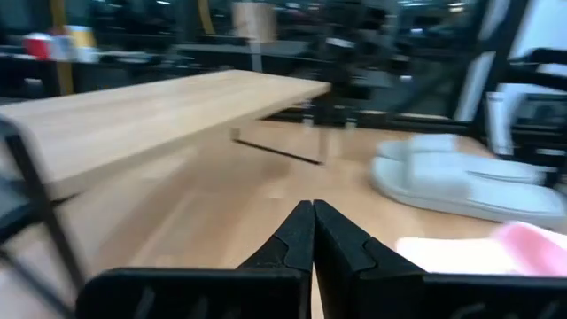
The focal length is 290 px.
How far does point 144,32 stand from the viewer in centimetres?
233.6

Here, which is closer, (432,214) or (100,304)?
(100,304)

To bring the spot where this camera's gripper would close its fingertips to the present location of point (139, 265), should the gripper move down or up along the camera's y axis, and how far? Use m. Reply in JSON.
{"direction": "down", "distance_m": 0.086}

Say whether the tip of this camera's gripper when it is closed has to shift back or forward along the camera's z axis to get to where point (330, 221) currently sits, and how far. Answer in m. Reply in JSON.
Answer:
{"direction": "back", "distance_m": 0.026}

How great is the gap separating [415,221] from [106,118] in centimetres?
37.6

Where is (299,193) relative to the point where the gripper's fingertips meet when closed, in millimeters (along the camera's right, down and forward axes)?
(9, 27, 323)

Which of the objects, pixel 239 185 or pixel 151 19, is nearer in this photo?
pixel 239 185

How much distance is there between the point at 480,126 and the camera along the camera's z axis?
70.0 cm

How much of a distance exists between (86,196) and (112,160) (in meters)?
0.280

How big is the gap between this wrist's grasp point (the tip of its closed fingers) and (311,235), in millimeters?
35

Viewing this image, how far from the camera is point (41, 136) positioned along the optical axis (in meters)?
0.213

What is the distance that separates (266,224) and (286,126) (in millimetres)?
392

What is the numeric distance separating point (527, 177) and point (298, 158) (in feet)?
1.217

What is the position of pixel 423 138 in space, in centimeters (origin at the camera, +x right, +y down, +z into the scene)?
(24.5, -4.3, 51.1)

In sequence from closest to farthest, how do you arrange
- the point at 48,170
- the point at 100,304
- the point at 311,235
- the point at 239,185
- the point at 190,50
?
the point at 100,304 → the point at 311,235 → the point at 48,170 → the point at 239,185 → the point at 190,50

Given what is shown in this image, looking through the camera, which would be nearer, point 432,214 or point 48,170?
point 48,170

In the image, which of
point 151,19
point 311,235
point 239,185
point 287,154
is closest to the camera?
point 311,235

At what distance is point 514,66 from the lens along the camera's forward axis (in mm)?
694

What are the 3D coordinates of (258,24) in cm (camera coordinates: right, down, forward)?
(-10.9, -54.3, 112.1)

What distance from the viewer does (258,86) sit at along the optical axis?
0.401 m

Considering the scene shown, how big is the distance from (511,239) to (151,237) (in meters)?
0.391

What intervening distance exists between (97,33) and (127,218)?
253.8 centimetres

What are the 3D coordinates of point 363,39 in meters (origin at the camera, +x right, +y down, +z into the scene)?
(0.138, -0.220, 0.508)

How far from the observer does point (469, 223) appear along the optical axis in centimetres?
38.2

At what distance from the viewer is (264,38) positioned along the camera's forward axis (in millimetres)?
1190

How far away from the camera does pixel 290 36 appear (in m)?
1.363

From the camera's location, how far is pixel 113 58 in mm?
1941
